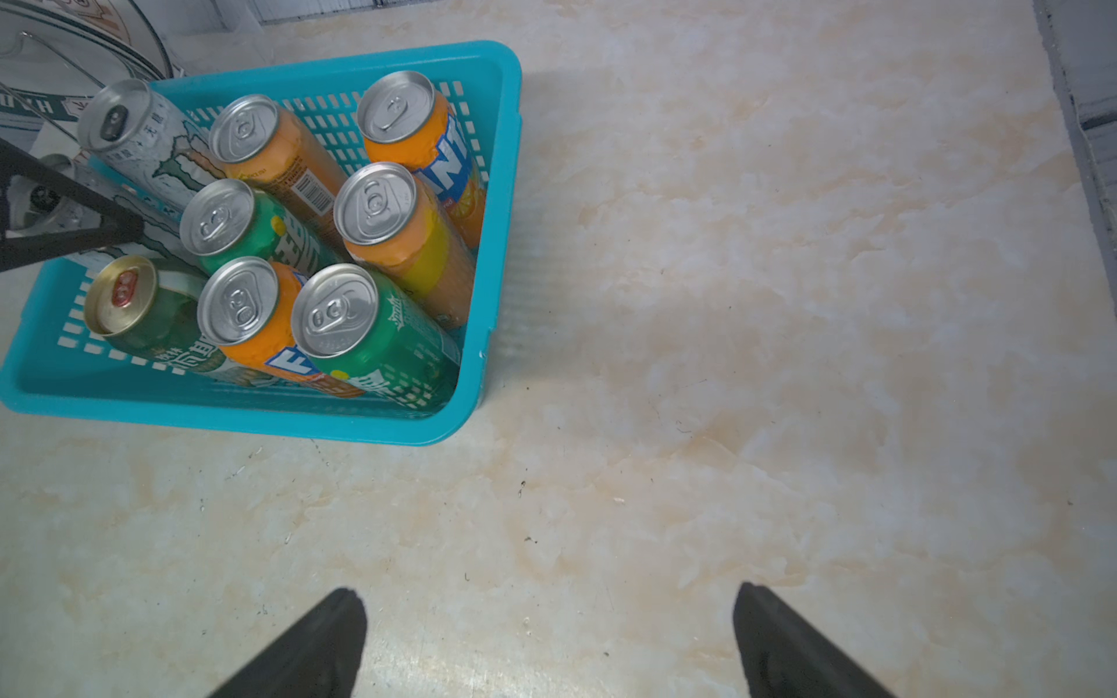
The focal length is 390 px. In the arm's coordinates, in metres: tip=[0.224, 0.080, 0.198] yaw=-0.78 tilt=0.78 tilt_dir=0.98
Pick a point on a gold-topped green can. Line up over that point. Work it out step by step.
Gold-topped green can: at (121, 292)
Going straight down, the gripper lands at: (600, 530)
Error right in the image ≈ -0.298 m
Error up in the image ≈ 0.136 m
Image right, in the arm's axes = (cos(yaw), sin(yaw)) = (cos(-0.78), sin(-0.78)) = (0.711, -0.703)
Image up, in the arm's axes = (-sin(yaw), cos(yaw)) = (0.703, 0.711)
Move = error right × image right + error up × image up = -0.298 × (0.711, -0.703) + 0.136 × (0.703, 0.711) = (-0.116, 0.306) m
New position = tip + move = (0.224, 0.080) + (-0.116, 0.306) = (0.108, 0.386) m
Length of the move = √((-0.116)² + 0.306²) = 0.327 m
Lined up to begin with (within 0.02 m)? 0.327 ≥ 0.02, so no
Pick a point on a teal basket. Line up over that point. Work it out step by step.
Teal basket: at (242, 416)
Going straight down, the gripper lands at: (600, 530)
Error right in the image ≈ -0.200 m
Error up in the image ≈ 0.060 m
Image right, in the arm's axes = (cos(yaw), sin(yaw)) = (cos(-0.78), sin(-0.78)) = (0.711, -0.703)
Image up, in the arm's axes = (-sin(yaw), cos(yaw)) = (0.703, 0.711)
Move = error right × image right + error up × image up = -0.200 × (0.711, -0.703) + 0.060 × (0.703, 0.711) = (-0.100, 0.183) m
New position = tip + move = (0.224, 0.080) + (-0.100, 0.183) = (0.124, 0.263) m
Length of the move = √((-0.100)² + 0.183²) = 0.209 m
Lined up to begin with (within 0.02 m)? 0.209 ≥ 0.02, so no
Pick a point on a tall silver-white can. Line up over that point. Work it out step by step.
Tall silver-white can: at (114, 115)
Going straight down, the gripper lands at: (600, 530)
Error right in the image ≈ -0.294 m
Error up in the image ≈ 0.236 m
Image right, in the arm's axes = (cos(yaw), sin(yaw)) = (cos(-0.78), sin(-0.78)) = (0.711, -0.703)
Image up, in the arm's axes = (-sin(yaw), cos(yaw)) = (0.703, 0.711)
Move = error right × image right + error up × image up = -0.294 × (0.711, -0.703) + 0.236 × (0.703, 0.711) = (-0.043, 0.374) m
New position = tip + move = (0.224, 0.080) + (-0.043, 0.374) = (0.181, 0.454) m
Length of the move = √((-0.043)² + 0.374²) = 0.376 m
Lined up to begin with (within 0.02 m)? 0.376 ≥ 0.02, so no
